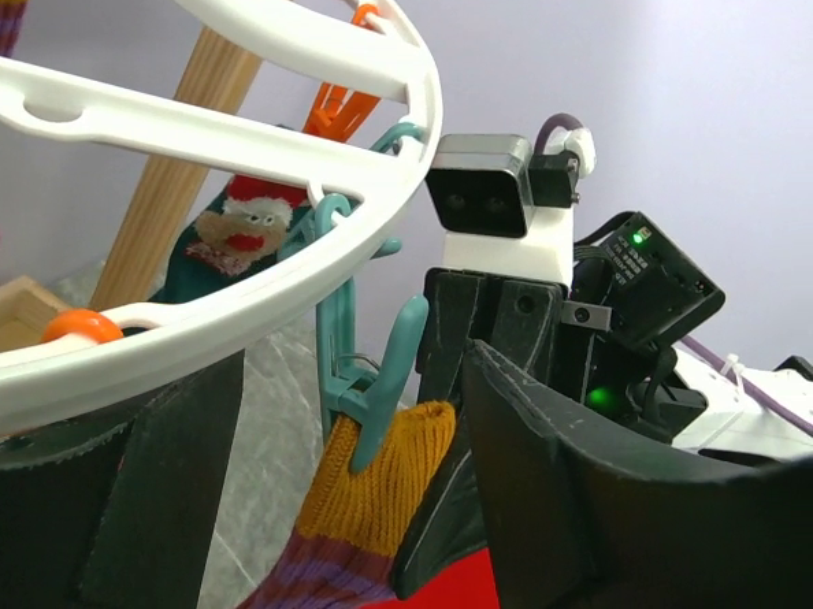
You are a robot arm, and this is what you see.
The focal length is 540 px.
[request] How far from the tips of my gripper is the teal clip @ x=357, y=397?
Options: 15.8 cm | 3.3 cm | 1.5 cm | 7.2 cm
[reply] 1.5 cm
